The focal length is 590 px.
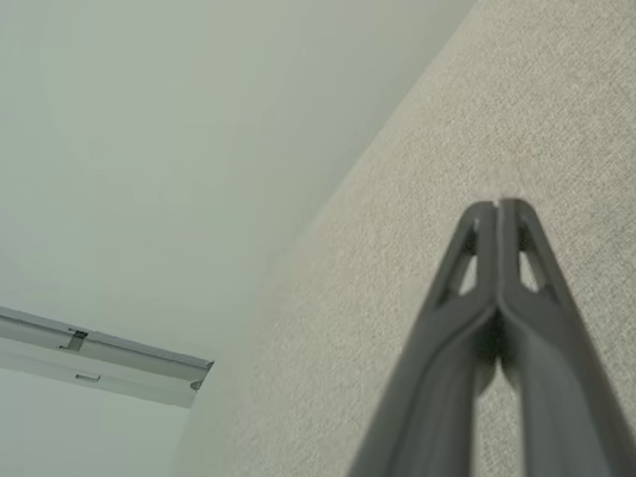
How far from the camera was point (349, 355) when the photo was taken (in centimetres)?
38.5

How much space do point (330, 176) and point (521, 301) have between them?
3.105ft

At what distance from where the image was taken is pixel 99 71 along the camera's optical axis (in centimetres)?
90.2

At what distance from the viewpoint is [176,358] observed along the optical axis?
4.450ft

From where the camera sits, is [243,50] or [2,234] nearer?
[243,50]

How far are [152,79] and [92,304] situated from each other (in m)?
0.52

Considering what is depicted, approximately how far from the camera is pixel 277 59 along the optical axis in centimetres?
87.1

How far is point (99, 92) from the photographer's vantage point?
3.044 ft

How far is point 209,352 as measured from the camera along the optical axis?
134.3cm

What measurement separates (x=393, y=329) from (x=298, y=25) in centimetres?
60.7

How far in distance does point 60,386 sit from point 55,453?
0.11m

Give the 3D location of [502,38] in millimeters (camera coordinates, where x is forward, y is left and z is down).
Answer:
(349, -113, -125)

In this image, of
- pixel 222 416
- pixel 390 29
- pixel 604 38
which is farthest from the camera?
pixel 390 29

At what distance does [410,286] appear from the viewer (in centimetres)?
34.2

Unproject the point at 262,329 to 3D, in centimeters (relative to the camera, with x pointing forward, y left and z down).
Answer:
(59.0, 4.7, 8.2)

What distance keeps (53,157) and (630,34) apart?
0.94 metres

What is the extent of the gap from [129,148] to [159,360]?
0.52m

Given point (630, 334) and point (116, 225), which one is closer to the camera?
point (630, 334)

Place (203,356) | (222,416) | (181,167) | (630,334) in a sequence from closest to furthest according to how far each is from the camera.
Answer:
(630,334) → (222,416) → (181,167) → (203,356)

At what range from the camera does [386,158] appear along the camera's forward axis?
0.46 m

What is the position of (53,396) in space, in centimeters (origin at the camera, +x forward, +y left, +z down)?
(120.0, 44.3, 26.7)

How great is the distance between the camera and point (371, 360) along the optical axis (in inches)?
13.93

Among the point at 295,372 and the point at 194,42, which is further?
the point at 194,42
